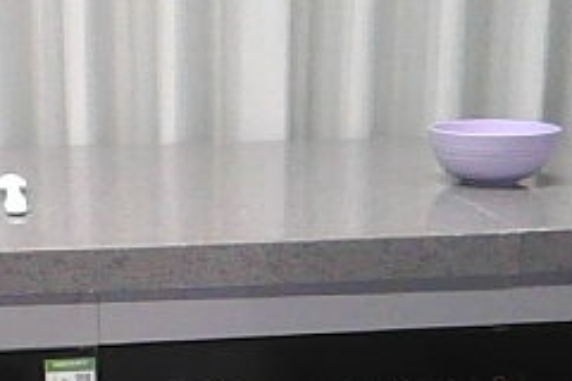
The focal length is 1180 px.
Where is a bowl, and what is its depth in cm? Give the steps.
Location: (487, 151)
Opposite edges: (437, 152), (551, 152)
Size in the image = 551 - 437 = 114 px
True size: about 11.3 cm
Distance from the camera = focal length * true size / size in the image = 1180 * 11.3 / 114 = 117.0 cm
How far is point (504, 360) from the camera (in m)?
1.047
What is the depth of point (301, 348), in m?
1.017
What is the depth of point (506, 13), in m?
1.619
